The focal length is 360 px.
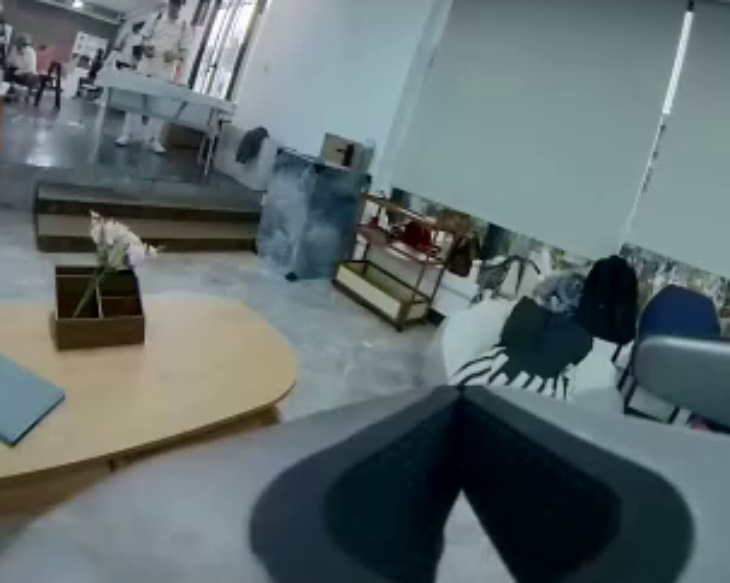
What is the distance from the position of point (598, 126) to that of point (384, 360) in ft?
5.882

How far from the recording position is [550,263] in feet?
6.695

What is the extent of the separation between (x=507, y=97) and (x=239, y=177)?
2.532 metres

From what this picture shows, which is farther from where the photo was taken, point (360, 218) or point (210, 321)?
point (360, 218)

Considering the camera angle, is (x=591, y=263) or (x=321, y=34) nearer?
(x=591, y=263)

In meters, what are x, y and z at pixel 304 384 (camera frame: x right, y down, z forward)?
(-0.250, 0.383, 1.555)

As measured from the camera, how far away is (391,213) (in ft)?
8.859

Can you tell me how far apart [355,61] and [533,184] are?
1.735 m

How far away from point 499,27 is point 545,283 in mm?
1770

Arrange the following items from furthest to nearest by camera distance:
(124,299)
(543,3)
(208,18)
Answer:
(208,18) > (543,3) > (124,299)

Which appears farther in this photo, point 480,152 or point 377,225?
point 377,225

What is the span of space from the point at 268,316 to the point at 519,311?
129.8 cm

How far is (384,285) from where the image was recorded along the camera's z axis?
2290mm

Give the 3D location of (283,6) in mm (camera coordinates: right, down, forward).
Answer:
(-1015, -2881, 3089)

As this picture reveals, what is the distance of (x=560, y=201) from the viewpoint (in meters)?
1.899

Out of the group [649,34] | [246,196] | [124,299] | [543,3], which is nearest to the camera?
[124,299]

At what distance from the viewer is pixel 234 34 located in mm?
4121

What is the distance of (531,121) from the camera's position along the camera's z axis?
191.1cm

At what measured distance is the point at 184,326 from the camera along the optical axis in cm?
92.4

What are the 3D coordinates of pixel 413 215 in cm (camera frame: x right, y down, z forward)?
(30.1, -48.0, 227.6)

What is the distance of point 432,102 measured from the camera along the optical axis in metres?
2.329

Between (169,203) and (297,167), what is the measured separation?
0.990 m

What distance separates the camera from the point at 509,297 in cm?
196.4
